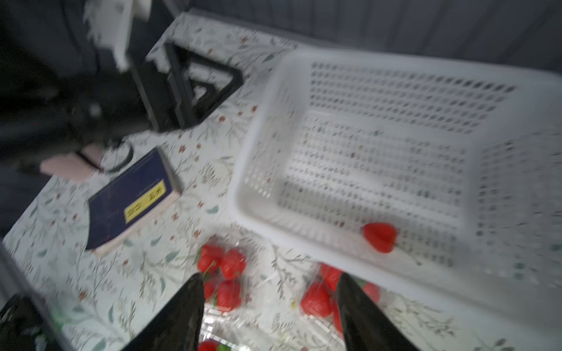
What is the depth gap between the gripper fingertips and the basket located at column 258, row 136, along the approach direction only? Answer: 19.9 cm
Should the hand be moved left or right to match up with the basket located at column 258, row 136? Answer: left
